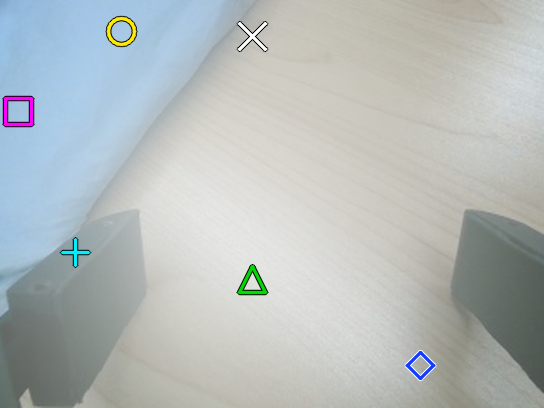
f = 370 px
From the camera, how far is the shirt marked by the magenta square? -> about 11.5 centimeters
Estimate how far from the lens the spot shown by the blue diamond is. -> about 9.1 centimeters
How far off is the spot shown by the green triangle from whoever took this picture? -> about 10.0 centimeters
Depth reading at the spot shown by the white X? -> about 14.8 centimeters
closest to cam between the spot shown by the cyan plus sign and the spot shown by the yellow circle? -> the spot shown by the cyan plus sign
